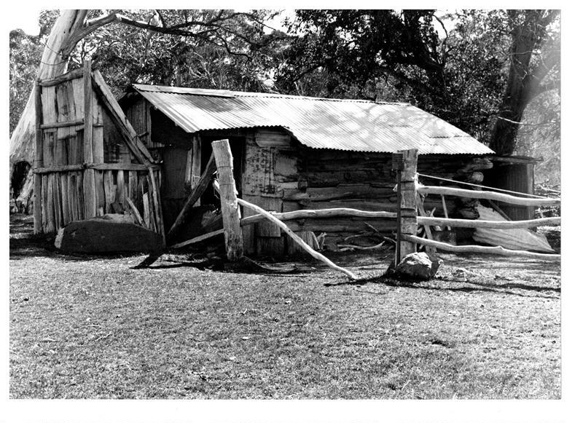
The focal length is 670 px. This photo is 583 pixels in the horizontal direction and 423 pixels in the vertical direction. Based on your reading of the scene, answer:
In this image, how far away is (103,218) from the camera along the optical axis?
35.3 feet

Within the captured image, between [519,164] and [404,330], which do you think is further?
[519,164]

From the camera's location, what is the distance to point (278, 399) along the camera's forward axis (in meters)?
4.72

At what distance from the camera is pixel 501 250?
303 inches

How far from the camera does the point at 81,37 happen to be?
16.4m

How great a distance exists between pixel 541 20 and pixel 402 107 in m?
5.95

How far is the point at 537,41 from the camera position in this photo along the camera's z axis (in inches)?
401

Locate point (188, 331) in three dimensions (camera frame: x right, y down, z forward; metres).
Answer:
(-0.91, 1.06, 5.90)

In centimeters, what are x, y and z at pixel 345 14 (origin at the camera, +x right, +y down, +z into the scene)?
(109, -401, 1362)

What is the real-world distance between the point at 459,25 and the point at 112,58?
902cm

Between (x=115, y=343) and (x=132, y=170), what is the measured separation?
6.70 metres

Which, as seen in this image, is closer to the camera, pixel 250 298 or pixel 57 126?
pixel 250 298

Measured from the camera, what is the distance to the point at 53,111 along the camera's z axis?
39.5 ft

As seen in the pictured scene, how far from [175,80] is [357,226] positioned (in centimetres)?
946

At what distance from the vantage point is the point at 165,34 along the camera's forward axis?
1847 cm

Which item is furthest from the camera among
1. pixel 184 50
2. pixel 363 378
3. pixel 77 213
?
pixel 184 50

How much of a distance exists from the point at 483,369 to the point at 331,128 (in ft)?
26.4

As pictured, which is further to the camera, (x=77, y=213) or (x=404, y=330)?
(x=77, y=213)

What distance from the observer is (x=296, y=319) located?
6273 millimetres

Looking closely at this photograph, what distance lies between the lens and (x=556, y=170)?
20.2m

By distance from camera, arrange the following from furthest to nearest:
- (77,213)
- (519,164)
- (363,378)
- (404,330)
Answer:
(519,164), (77,213), (404,330), (363,378)

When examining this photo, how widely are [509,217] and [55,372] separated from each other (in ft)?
39.2

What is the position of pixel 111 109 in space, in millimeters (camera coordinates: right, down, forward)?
(-3132, -1779, 11695)
